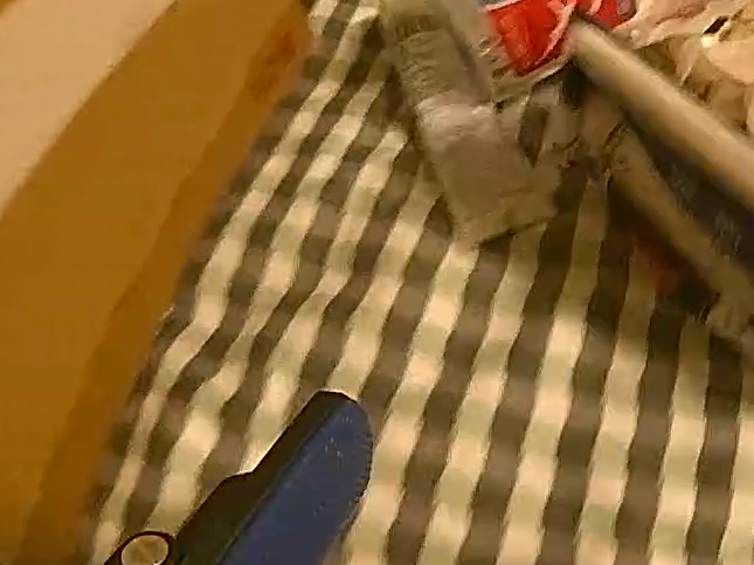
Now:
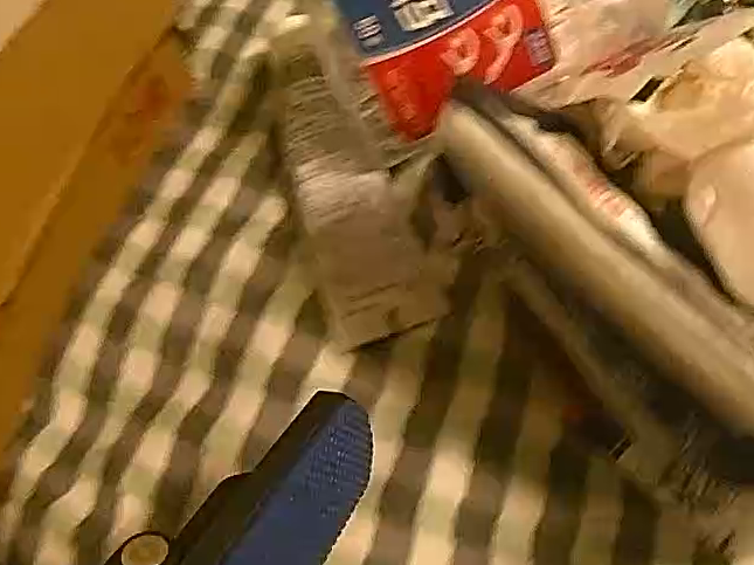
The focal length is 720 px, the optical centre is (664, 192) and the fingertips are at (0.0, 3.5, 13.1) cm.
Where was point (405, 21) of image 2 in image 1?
out of view
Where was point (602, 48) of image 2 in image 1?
[671, 3]
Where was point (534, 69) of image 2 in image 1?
[620, 17]
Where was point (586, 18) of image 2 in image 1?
out of view
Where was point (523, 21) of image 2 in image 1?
out of view
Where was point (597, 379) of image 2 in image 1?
[686, 254]
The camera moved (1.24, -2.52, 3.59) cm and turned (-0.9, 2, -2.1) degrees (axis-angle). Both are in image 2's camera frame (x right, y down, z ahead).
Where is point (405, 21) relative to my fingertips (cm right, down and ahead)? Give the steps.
Same point in image 1: out of view, so can't triangulate
Depth by eye ~ 15.5 cm
Right of the camera ~ -6.0 cm
Down from the camera ~ -3.9 cm
From the fingertips = (right, down, depth) - fingertips = (-6.0, -3.9, 15.5) - (0.0, 3.5, 13.1) = (-6.0, -7.4, 2.4) cm
Between the fingers? no
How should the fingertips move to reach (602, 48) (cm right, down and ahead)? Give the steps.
Same point in image 1: (671, 3)
Lens distortion: small
Corrected for the turn = (671, 3) rotated by (0.9, -2, 2.1) degrees = (653, -9)
Disparity in y = -9 - 48 = -57 px
Pixels from centre = -9 - 192 = -201 px
Depth = (focal length * move down - pixels from centre * move ahead) / disparity = (720 * (-2.52) - (-201) * 3.59) / (-57) = (-1814.4 - (-721.59)) / (-57) = -1092.81 / (-57) = 19.2 cm
Right of the camera = (x - centre x) * depth / focal length = (602 - 664) * 19.2 / 720 = -1.7 cm
Down from the camera = (y - centre y) * depth / focal length = (48 - 192) * 19.2 / 720 = -3.8 cm
From the fingertips = (right, down, depth) - fingertips = (-1.7, -3.8, 19.2) - (0.0, 3.5, 13.1) = (-1.7, -7.3, 6.1) cm
Between the fingers? no
